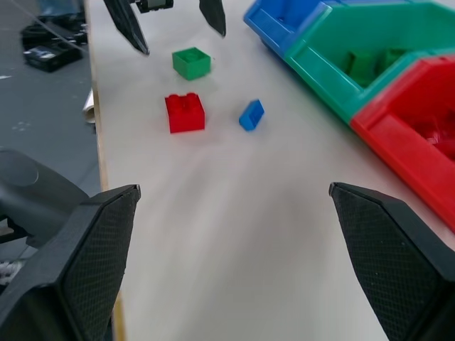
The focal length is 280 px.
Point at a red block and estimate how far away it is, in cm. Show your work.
Location: (185, 110)
Edges: (183, 96), (187, 131)
Size in the image = √((187 - 183)² + (131 - 96)²) = 35 px
Physical size ≈ 3.2 cm
Distance from the camera = focal length × physical size / size in the image = 280 × 3.2 / 35 = 25.6 cm
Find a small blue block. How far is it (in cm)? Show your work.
Location: (253, 113)
Edges: (245, 110), (259, 120)
Size in the image = √((259 - 245)² + (120 - 110)²) = 17 px
Physical size ≈ 1.6 cm
Distance from the camera = focal length × physical size / size in the image = 280 × 1.6 / 17 = 26.4 cm
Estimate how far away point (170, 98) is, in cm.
24.7
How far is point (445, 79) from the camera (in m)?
0.212
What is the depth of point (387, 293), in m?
0.070
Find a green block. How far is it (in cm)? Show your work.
Location: (192, 63)
Edges: (174, 68), (210, 59)
Size in the image = √((210 - 174)² + (68 - 59)²) = 37 px
Physical size ≈ 4.1 cm
Distance from the camera = focal length × physical size / size in the image = 280 × 4.1 / 37 = 31.0 cm
